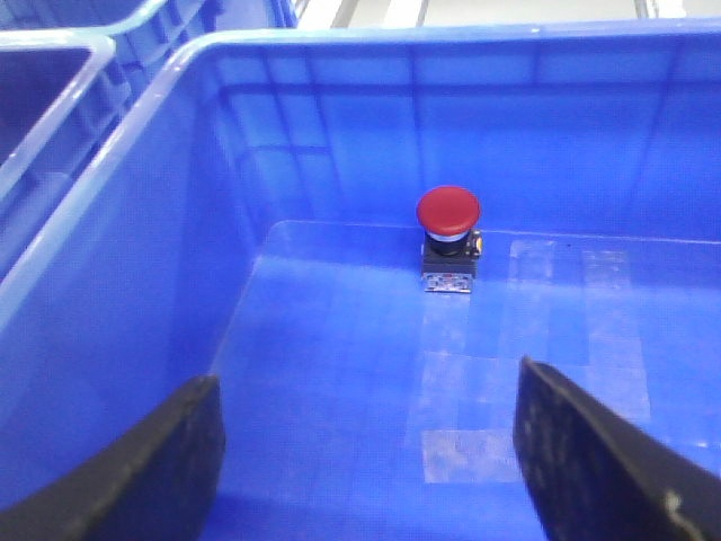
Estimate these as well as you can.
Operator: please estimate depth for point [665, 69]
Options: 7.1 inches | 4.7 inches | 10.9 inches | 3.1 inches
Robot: 10.9 inches
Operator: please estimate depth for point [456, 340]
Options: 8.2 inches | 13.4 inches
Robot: 13.4 inches
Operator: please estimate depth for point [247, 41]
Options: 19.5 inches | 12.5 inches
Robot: 12.5 inches
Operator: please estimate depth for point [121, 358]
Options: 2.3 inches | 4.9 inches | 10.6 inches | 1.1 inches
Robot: 10.6 inches
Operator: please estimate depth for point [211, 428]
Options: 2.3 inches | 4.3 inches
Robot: 4.3 inches
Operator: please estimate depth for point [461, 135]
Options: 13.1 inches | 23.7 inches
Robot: 13.1 inches
